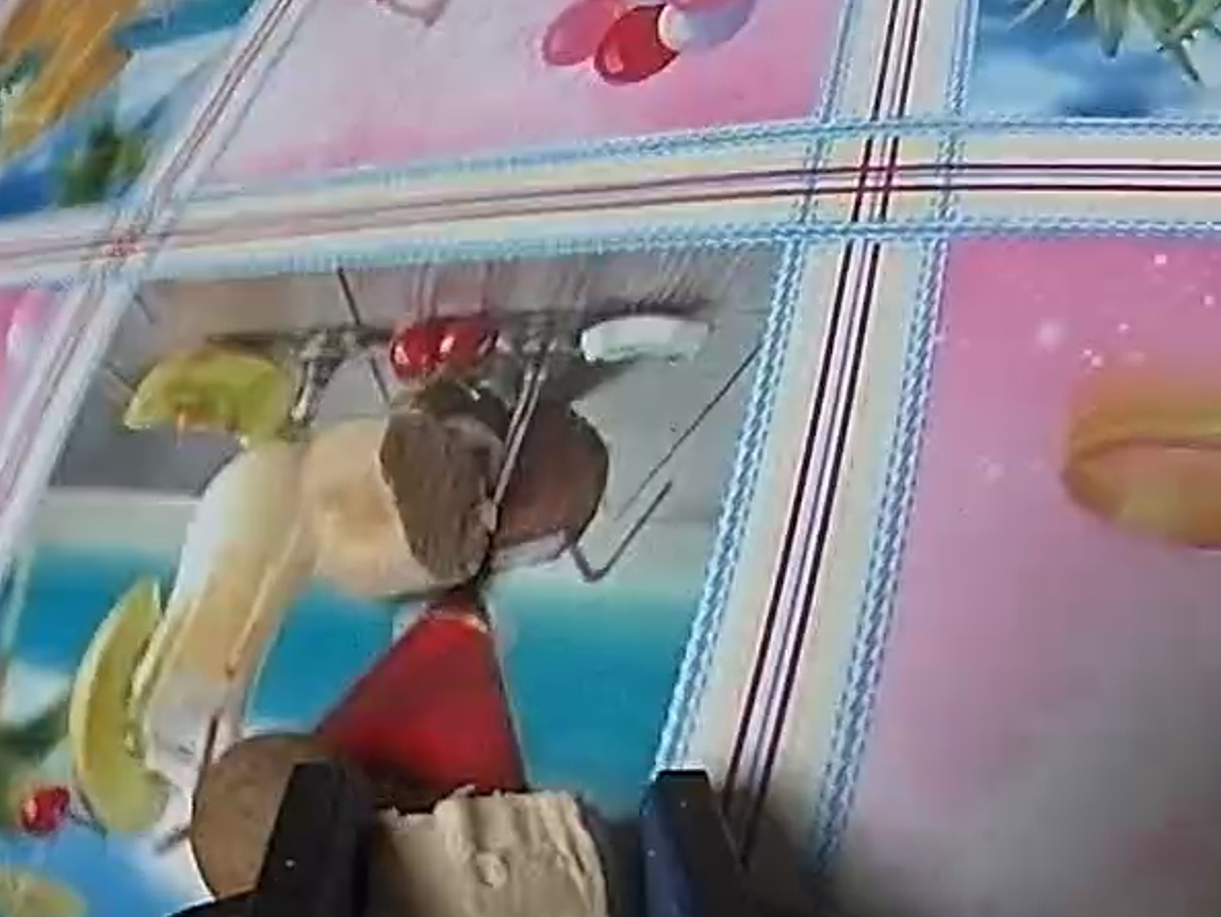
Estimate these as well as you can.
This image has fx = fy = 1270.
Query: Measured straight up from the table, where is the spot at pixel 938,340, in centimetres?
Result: 0 centimeters
